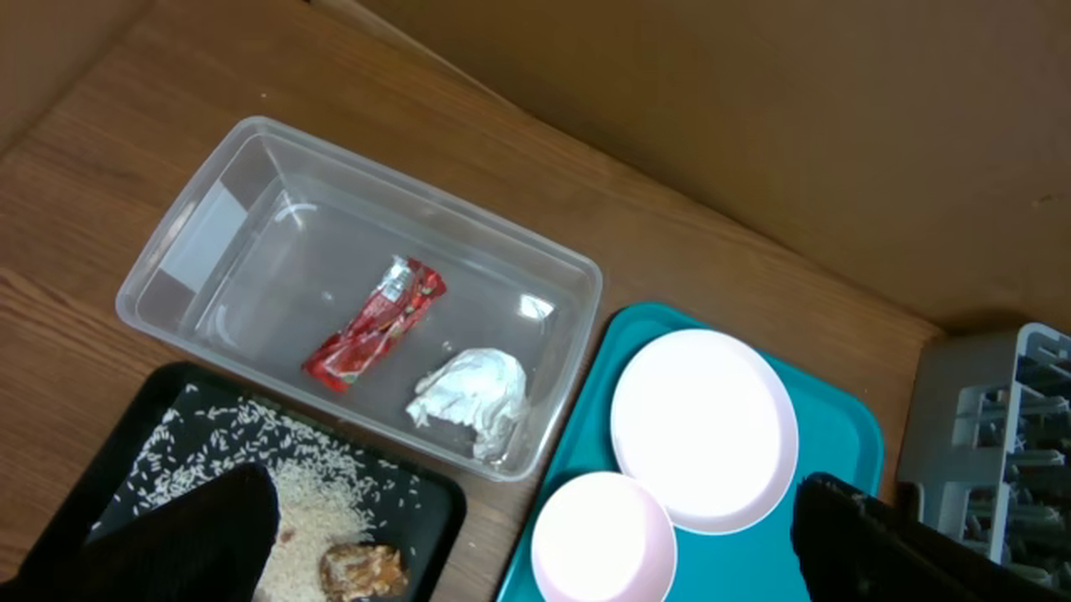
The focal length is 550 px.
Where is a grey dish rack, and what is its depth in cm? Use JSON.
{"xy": [988, 437], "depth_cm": 48.7}
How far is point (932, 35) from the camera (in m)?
0.35
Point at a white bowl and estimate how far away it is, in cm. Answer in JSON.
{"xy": [705, 433], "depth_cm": 52.2}
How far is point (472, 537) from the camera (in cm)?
46.4
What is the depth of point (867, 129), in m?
0.43
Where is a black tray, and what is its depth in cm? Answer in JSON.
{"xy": [419, 507], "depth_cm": 46.1}
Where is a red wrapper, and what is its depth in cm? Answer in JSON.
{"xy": [410, 286], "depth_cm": 48.2}
